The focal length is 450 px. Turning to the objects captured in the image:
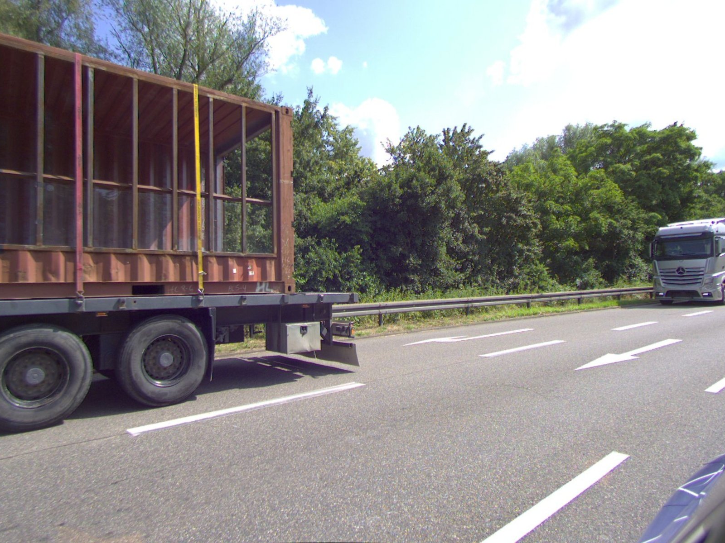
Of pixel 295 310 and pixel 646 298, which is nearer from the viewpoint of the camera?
pixel 295 310

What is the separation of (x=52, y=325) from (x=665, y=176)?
43224 mm

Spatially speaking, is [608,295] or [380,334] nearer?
[380,334]

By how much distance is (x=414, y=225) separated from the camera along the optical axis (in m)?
18.2

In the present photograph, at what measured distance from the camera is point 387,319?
44.7 feet

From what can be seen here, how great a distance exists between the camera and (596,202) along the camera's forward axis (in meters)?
32.0

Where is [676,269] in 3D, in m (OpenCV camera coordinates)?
(14.58, -0.07, 22.02)

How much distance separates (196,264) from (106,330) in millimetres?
1299

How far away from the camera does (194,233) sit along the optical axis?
7805 mm

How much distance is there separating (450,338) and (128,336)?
24.2ft

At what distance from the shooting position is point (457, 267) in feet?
66.0

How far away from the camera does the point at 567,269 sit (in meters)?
30.3

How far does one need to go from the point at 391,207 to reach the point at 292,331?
11.4 meters

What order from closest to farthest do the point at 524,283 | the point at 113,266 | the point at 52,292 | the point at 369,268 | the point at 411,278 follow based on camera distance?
the point at 52,292 → the point at 113,266 → the point at 369,268 → the point at 411,278 → the point at 524,283

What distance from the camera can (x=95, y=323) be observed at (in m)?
5.15

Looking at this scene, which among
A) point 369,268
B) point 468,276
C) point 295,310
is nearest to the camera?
point 295,310

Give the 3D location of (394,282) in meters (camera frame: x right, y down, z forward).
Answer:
(1.29, 0.42, 18.18)

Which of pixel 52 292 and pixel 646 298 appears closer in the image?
pixel 52 292

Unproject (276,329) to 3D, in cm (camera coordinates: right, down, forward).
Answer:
(-129, 82, 662)

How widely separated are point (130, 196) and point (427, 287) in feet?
44.1

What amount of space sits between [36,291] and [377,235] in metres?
13.7

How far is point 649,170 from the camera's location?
41118mm

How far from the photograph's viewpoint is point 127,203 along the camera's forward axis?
279 inches
